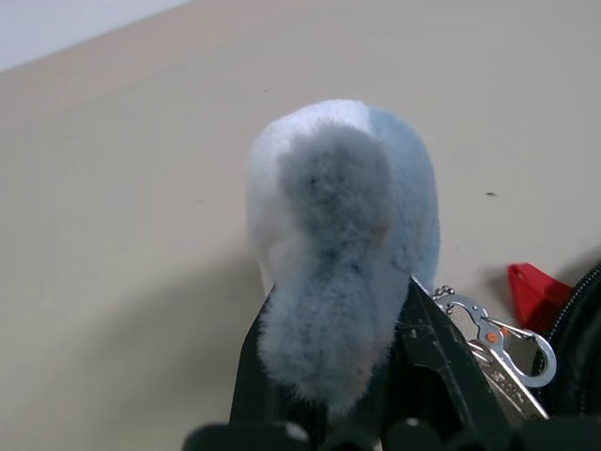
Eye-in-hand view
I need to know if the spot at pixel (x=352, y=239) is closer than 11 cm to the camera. yes
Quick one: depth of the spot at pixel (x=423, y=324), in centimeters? 6.7 cm
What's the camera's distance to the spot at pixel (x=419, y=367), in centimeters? 6.0 cm
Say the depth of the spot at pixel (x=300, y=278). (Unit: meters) 0.061 m
